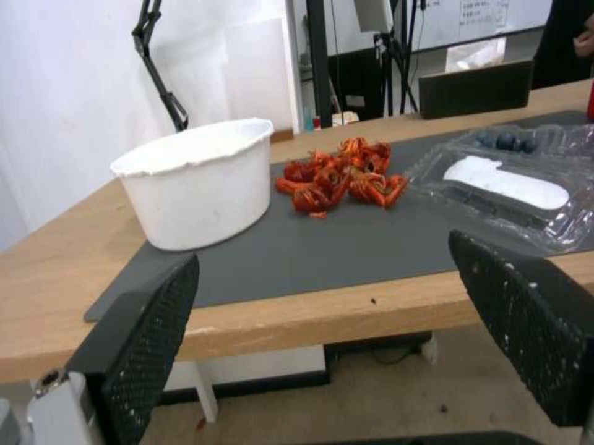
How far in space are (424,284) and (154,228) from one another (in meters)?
0.32

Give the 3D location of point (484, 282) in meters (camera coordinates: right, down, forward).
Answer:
(0.062, 0.013, 0.097)

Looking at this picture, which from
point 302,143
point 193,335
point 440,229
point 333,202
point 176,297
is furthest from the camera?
point 302,143

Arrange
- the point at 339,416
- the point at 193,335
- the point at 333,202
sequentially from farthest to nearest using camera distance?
the point at 339,416 > the point at 333,202 > the point at 193,335

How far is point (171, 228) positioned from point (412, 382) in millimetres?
1022

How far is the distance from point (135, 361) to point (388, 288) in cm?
23.4

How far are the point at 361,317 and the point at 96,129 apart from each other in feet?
3.02

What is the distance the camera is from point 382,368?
1.17 meters

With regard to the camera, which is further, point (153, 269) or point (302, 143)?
point (302, 143)

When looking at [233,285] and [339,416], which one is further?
[339,416]

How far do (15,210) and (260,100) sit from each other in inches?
31.21

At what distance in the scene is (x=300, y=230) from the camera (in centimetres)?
38.3

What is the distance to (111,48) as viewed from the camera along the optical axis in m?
0.80

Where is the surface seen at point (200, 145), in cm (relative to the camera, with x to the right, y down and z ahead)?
(-16.7, -11.1, 52.4)

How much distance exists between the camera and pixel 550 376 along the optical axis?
2.85 inches

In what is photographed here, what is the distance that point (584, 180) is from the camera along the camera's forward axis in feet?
0.99

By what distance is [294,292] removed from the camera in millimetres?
289

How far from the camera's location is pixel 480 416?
0.97 m

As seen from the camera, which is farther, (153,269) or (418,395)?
(418,395)

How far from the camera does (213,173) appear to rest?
348 mm

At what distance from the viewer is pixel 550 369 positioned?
72 millimetres

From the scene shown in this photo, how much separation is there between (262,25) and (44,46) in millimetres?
594

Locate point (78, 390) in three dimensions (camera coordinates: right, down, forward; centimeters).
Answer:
(-4.5, 2.5, 6.2)
